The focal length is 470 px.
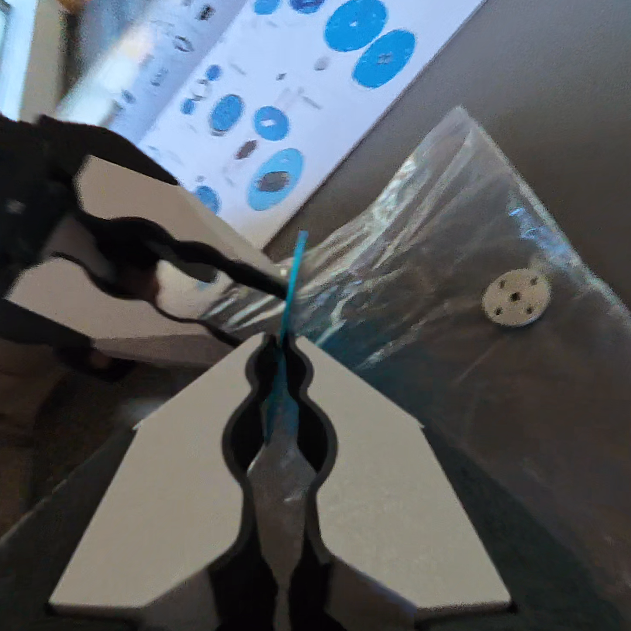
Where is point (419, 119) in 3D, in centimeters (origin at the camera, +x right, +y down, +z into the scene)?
(4.6, -8.6, 23.7)

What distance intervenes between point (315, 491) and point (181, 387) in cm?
18.8

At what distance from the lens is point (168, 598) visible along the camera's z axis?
58 millimetres

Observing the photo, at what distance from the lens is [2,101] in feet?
10.188

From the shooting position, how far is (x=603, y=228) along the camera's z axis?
16.7 centimetres

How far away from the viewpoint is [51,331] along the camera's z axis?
0.575 feet

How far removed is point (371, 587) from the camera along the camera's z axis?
61mm

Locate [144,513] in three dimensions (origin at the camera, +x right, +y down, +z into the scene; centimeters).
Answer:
(-2.8, 3.3, 7.1)

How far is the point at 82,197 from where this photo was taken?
19.5 centimetres

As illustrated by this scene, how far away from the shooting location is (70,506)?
0.236 feet

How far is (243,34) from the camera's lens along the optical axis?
1.219 ft

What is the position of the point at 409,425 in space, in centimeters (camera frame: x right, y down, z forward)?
(1.9, 2.3, 9.6)

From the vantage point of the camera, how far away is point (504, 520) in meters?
0.074
